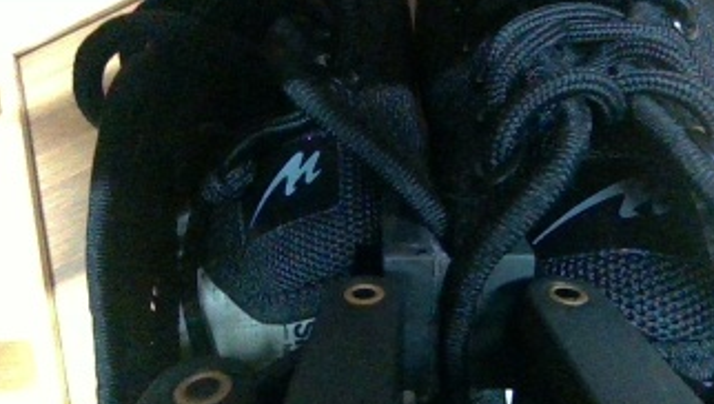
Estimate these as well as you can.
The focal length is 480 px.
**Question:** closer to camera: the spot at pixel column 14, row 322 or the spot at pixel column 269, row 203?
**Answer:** the spot at pixel column 269, row 203

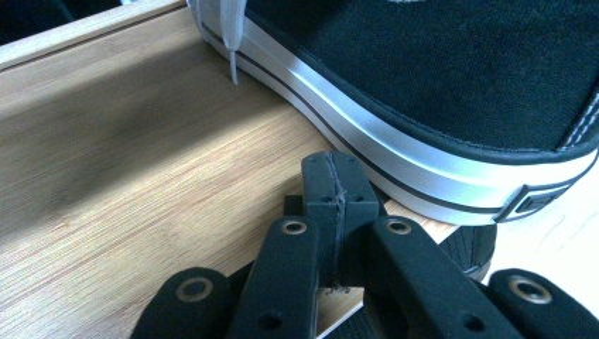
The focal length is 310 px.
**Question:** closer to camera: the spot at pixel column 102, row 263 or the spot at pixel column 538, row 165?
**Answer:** the spot at pixel column 538, row 165

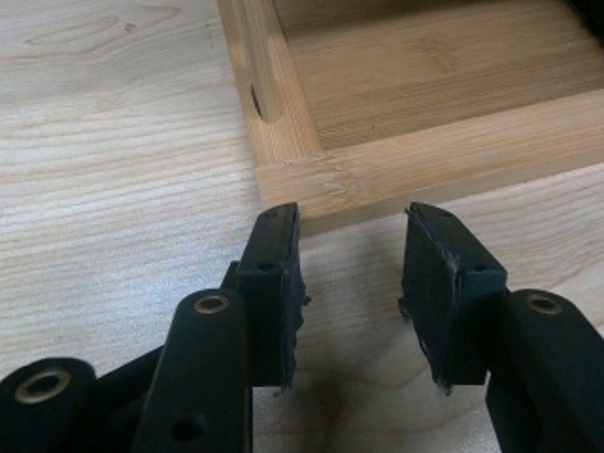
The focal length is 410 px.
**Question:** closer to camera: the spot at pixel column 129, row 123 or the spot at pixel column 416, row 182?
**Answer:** the spot at pixel column 416, row 182

